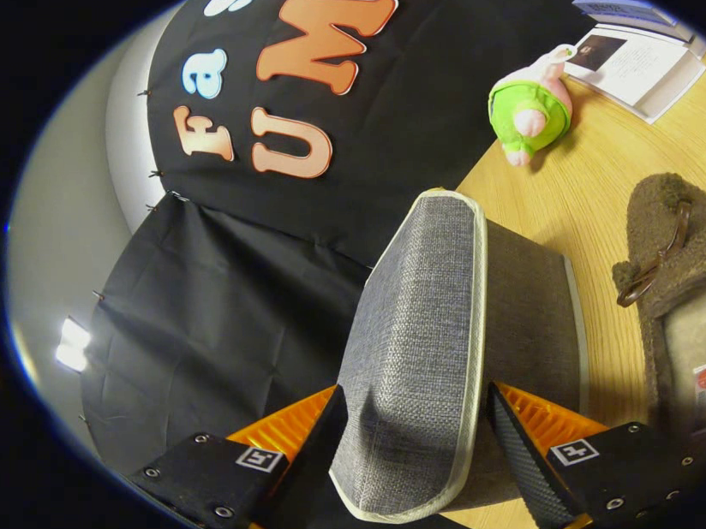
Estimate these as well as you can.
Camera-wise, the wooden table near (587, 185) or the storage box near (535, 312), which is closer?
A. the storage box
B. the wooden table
A

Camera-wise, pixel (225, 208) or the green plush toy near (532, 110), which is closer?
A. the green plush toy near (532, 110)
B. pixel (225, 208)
A

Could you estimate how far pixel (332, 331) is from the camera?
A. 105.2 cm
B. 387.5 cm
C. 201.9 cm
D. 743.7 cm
A

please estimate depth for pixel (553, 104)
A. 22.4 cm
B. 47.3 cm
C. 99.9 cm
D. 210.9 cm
A

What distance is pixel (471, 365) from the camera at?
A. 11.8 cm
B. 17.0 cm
A

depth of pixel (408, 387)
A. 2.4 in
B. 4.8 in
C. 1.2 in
B

